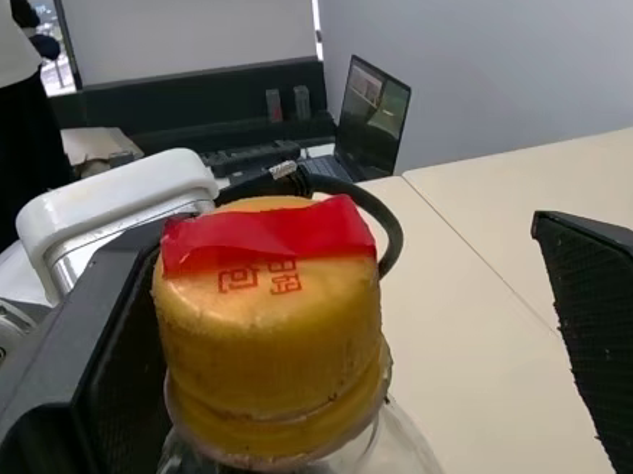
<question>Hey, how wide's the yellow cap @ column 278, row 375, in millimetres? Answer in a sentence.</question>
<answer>The span of the yellow cap @ column 278, row 375 from edge to edge is 29 millimetres.</answer>
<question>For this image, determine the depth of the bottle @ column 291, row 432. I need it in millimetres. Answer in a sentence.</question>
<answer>The depth of the bottle @ column 291, row 432 is 75 millimetres.</answer>
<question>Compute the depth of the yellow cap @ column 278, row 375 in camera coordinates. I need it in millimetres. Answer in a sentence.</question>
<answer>The yellow cap @ column 278, row 375 has a depth from the camera of 67 millimetres.</answer>
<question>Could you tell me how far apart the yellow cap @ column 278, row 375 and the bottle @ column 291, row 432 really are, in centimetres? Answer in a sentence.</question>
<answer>The Euclidean distance from the yellow cap @ column 278, row 375 to the bottle @ column 291, row 432 measures 1.3 centimetres.</answer>
